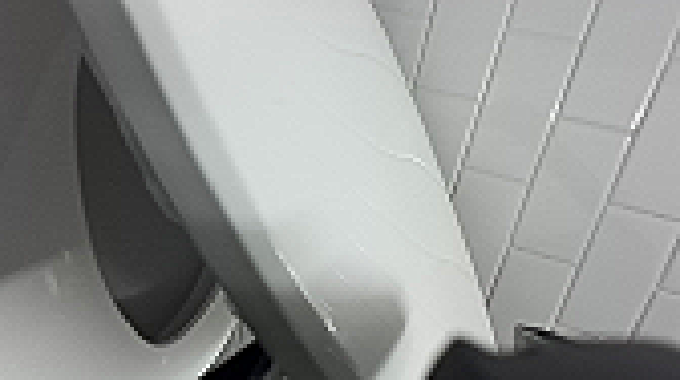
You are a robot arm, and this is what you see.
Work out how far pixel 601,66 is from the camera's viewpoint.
0.371 m.
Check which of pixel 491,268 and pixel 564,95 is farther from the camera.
Pixel 491,268.
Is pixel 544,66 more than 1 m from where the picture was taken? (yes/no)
No.
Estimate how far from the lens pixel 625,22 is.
0.358 m.
